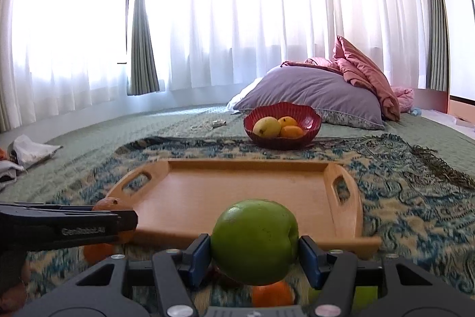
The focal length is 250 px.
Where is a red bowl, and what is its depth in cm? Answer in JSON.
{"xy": [304, 115], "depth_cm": 73.0}
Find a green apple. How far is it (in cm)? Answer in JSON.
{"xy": [255, 236], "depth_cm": 12.1}
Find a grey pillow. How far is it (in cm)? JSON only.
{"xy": [340, 102], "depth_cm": 95.1}
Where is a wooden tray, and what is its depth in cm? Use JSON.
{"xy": [185, 195], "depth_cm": 40.2}
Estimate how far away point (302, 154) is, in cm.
59.9
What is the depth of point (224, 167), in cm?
49.5
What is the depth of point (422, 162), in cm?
51.1
